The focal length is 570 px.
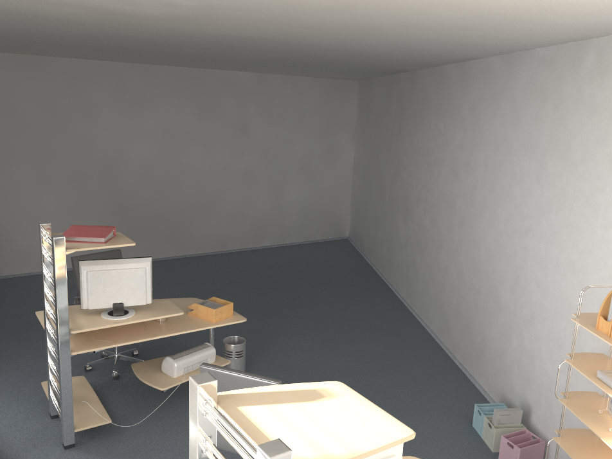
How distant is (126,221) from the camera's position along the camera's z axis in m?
8.65

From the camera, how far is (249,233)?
32.5 ft

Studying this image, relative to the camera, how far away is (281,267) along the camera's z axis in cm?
893

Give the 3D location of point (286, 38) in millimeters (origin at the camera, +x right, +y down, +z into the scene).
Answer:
(-154, -1493, 4470)

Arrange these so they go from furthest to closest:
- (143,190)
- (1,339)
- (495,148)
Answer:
(143,190) → (1,339) → (495,148)

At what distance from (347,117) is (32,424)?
7.75 meters

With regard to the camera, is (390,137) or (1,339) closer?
(1,339)

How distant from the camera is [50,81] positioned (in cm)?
768

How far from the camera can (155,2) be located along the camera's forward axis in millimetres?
3078

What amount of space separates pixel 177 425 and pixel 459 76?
4.30m

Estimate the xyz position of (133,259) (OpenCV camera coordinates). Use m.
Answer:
(-1.30, 0.23, 4.29)

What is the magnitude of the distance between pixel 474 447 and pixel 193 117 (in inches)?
255

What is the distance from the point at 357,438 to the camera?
1.78 metres

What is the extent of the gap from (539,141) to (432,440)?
2.44m

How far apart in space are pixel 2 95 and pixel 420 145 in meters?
5.42

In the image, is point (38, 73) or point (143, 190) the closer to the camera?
point (38, 73)

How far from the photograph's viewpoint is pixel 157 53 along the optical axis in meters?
6.41

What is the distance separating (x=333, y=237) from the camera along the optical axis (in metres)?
11.0

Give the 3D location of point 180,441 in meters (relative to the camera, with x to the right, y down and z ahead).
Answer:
(-0.93, 1.58, 4.25)

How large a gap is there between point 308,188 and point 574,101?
6754 millimetres

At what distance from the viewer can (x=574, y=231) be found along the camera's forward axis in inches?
153

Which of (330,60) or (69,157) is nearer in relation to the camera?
(330,60)

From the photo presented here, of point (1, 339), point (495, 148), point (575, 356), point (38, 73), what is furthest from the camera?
point (38, 73)
